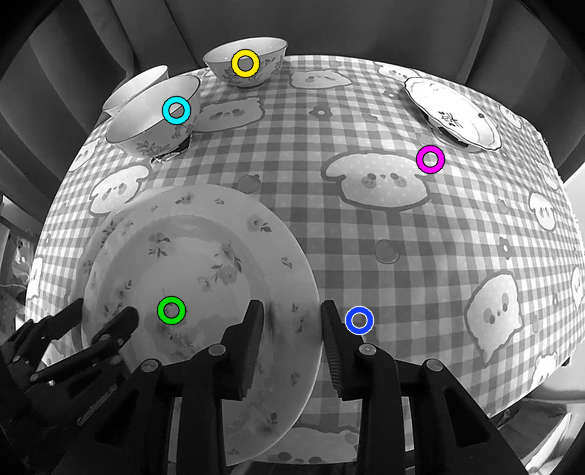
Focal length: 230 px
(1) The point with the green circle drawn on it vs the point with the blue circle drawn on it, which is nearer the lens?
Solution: The point with the green circle drawn on it.
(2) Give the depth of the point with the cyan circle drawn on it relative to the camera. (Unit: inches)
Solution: About 6.4 in.
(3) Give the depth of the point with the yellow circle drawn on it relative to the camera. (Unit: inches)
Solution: About 8.3 in.
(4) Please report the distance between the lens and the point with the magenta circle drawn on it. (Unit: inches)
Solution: About 8.5 in.
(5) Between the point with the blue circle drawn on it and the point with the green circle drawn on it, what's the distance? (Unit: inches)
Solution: About 5.5 in.
